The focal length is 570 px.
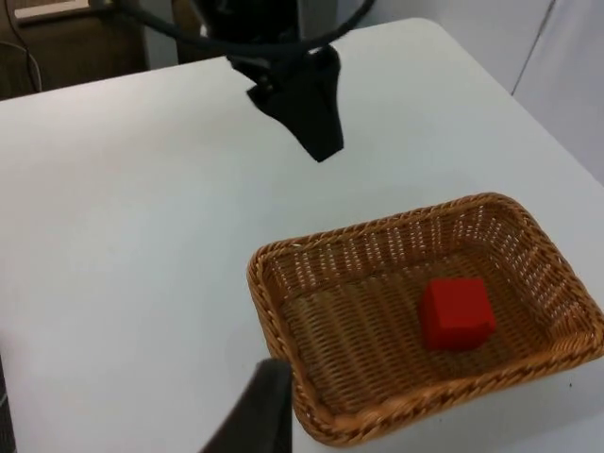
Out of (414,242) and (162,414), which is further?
(414,242)

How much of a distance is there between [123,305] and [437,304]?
0.969 feet

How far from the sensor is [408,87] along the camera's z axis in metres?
0.79

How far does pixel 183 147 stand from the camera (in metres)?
0.69

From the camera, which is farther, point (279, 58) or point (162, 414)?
point (162, 414)

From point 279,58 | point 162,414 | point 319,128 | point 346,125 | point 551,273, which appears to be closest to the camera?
point 279,58

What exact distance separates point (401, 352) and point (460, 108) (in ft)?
1.27

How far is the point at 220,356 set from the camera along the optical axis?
0.53 m

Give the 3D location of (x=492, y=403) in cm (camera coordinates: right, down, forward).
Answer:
(17.3, 14.6, 52.6)

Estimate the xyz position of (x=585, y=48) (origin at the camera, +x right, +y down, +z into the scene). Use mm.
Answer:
(327, -224, 667)

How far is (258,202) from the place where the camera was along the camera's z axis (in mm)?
646

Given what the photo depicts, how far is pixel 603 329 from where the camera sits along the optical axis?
1.668 feet

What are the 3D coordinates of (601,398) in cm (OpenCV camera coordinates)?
(27.9, 14.5, 53.8)

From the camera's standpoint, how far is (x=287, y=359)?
18.50 inches

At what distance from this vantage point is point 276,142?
70.8cm

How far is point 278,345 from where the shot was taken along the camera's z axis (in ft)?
1.56

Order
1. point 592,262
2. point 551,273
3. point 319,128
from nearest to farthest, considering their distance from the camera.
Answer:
point 319,128, point 551,273, point 592,262

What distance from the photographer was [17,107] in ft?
2.32

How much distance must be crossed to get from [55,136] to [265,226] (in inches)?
10.96

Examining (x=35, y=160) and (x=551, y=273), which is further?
(x=35, y=160)

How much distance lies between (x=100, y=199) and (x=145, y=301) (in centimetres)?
14.4

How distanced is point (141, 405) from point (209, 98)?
0.41 meters

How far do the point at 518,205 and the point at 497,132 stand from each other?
199 mm
